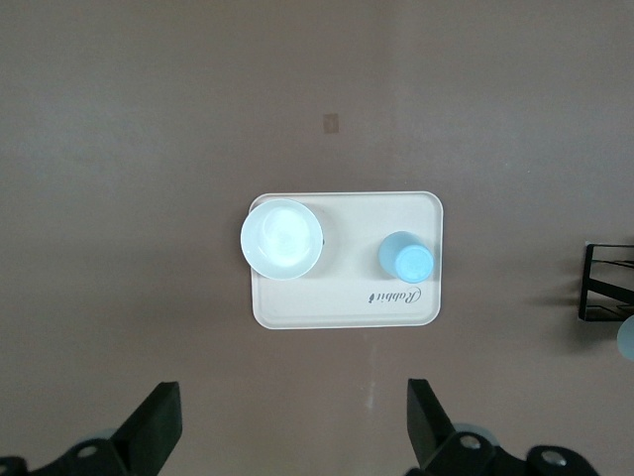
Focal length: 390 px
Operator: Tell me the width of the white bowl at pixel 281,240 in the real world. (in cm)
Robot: roughly 12.0 cm
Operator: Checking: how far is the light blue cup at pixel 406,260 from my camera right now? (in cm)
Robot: roughly 53.5 cm
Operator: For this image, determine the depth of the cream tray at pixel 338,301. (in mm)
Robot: roughly 628 mm
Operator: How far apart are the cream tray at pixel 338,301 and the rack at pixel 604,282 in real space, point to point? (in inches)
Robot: roughly 17.6 in
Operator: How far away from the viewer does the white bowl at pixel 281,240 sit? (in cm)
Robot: roughly 59.5 cm
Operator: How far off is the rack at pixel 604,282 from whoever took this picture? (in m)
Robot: roughly 0.635 m
